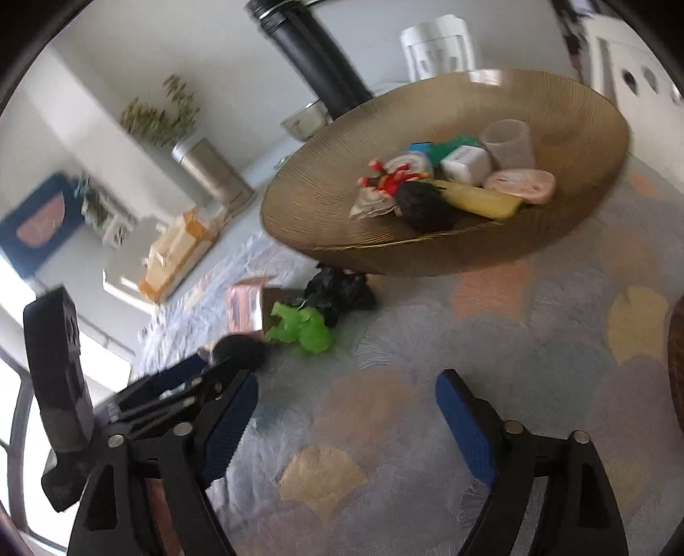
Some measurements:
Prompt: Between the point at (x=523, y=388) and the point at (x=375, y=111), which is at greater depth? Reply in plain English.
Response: I'd go with the point at (x=375, y=111).

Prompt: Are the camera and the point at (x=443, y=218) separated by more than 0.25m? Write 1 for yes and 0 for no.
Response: 0

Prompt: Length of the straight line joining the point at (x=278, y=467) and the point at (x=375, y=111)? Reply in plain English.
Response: Around 0.330m.

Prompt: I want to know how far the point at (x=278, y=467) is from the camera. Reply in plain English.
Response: 0.134m from the camera.

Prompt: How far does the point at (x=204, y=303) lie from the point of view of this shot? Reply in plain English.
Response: It's 0.308m away.

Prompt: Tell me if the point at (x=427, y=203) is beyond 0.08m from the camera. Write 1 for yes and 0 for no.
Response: 1

